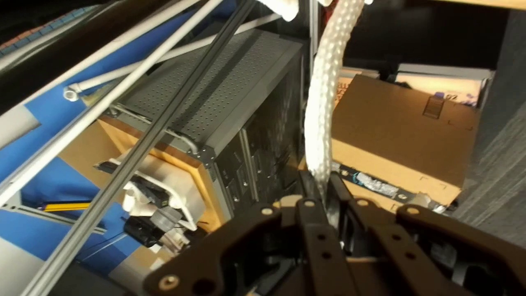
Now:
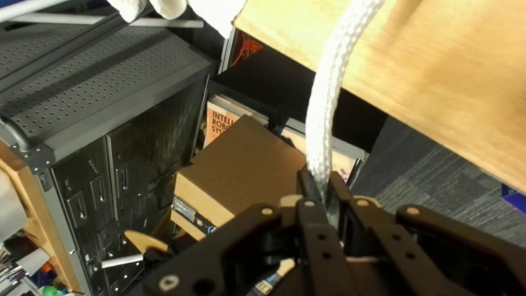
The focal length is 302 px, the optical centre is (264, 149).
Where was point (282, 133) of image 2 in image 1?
[397, 79]
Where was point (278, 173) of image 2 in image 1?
[404, 114]
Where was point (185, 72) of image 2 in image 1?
[283, 59]
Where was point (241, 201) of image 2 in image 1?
[378, 144]
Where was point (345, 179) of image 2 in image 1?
[473, 103]
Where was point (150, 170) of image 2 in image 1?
[273, 154]
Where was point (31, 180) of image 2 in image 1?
[205, 174]
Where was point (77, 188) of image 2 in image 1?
[230, 176]
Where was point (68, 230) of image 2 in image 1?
[228, 213]
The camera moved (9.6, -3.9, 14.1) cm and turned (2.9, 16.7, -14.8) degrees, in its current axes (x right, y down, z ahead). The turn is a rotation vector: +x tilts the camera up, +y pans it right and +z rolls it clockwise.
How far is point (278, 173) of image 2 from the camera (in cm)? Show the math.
In image 1: (404, 114)
Lens distortion: small
Without the rotation = (404, 114) rotated by (-2.9, -16.7, 14.8) degrees = (310, 155)
Disparity in x = 310 - 278 = 32 px
Pixels from centre = 310 - 264 = 46 px
Depth = (focal length * move right - pixels from centre * move ahead) / disparity = (302 * 9.6 - 46 * 14.1) / 32 = (2899.2 - 648.6) / 32 = 2250.6 / 32 = 70.3 cm
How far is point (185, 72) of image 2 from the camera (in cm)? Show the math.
In image 1: (283, 59)
Lens distortion: small
Without the rotation = (283, 59) rotated by (-2.9, -16.7, 14.8) degrees = (216, 71)
Disparity in x = 216 - 185 = 31 px
Pixels from centre = 216 - 264 = -48 px
Depth = (focal length * move right - pixels from centre * move ahead) / disparity = (302 * 9.6 - (-48) * 14.1) / 31 = (2899.2 - (-676.8)) / 31 = 3576 / 31 = 115.4 cm
